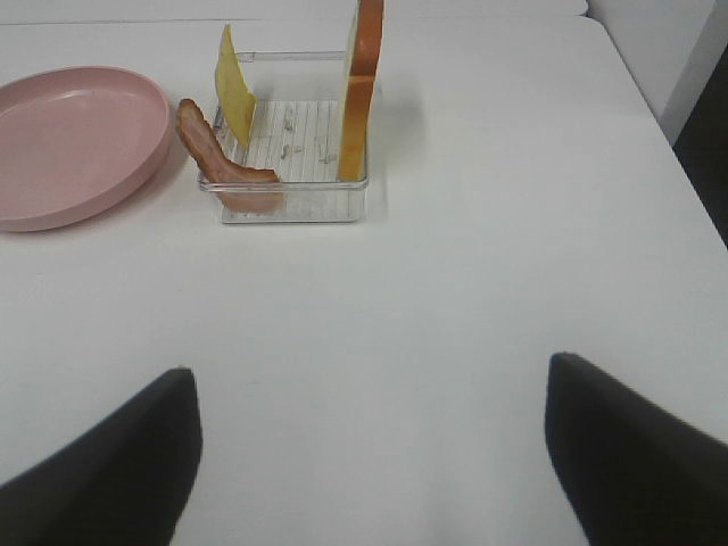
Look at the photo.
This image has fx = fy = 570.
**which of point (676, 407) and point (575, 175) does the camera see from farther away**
Point (575, 175)

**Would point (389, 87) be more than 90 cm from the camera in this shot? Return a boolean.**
False

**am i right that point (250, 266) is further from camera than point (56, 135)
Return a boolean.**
False

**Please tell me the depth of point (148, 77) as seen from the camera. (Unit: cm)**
55.6 cm

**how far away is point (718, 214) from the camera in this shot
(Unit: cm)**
54.2 cm

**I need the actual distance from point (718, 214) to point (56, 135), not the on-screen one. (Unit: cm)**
63.0 cm

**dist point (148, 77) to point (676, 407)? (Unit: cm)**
52.4 cm

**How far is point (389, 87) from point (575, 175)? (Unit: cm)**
21.3 cm

